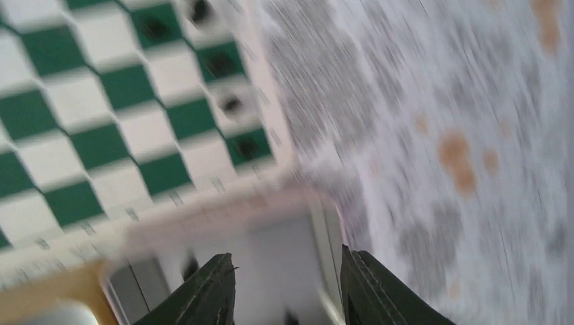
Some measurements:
How far past the fingertips, in the pointing direction, is the small black pawn at x=156, y=30? Reply in plain English. The small black pawn at x=156, y=30: 16.8 cm.
Find the left/right offset of the small black pawn at x=156, y=30 relative to the tips of the gripper. Reply in plain English. Approximately 10.7 cm left.
As seen by the hand camera, should the hand move up or down to line up on the small black pawn at x=156, y=30? Reply in plain English. In the picture, up.
